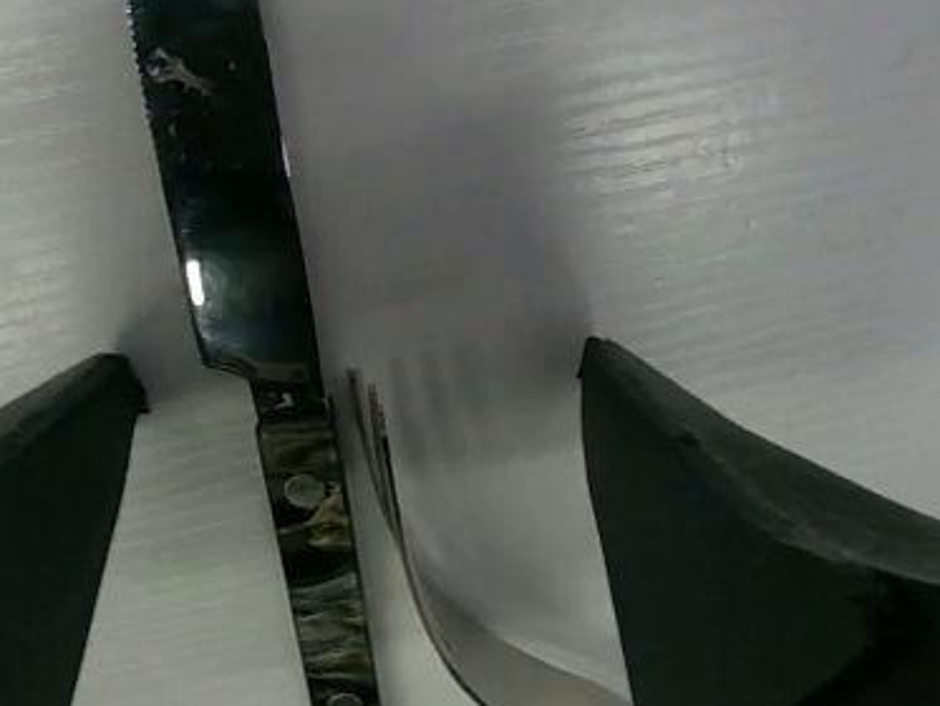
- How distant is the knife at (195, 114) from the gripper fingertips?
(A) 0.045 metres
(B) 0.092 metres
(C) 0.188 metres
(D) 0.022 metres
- (A) 0.045 metres
